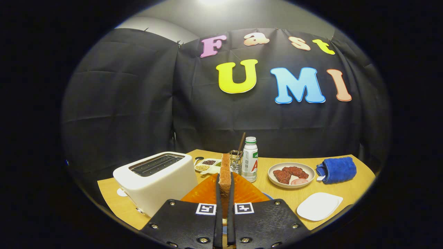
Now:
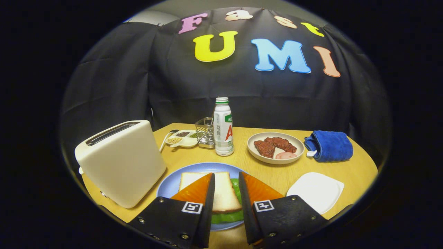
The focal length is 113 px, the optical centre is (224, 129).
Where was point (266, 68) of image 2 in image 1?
[285, 101]
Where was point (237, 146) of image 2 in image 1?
[259, 175]
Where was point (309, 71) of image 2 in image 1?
[324, 100]
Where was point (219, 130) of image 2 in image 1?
[247, 164]
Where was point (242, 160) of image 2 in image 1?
[263, 186]
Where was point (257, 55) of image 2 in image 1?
[277, 86]
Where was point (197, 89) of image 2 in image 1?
[221, 120]
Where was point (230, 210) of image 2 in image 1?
hidden
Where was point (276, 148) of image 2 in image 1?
[291, 176]
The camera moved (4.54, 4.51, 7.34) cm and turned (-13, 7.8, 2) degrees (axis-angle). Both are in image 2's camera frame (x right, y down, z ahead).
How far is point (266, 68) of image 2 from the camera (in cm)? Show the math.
In image 1: (285, 101)
Lens distortion: too large to triangulate
Estimated depth ≈ 52.2 cm
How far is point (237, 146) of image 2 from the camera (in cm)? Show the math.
In image 1: (259, 175)
Lens distortion: too large to triangulate
Estimated depth ≈ 42.7 cm
